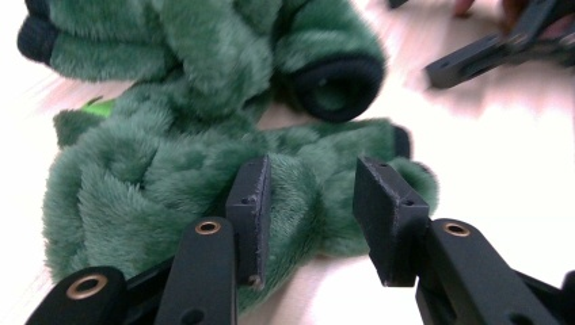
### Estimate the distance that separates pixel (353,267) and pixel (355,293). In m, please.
0.011 m

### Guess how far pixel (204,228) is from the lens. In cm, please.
7.0 cm

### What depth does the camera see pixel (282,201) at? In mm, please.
99 mm

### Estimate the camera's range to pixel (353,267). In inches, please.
5.4 in

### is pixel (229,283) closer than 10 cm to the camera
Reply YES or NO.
YES

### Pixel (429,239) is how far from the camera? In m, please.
0.068 m

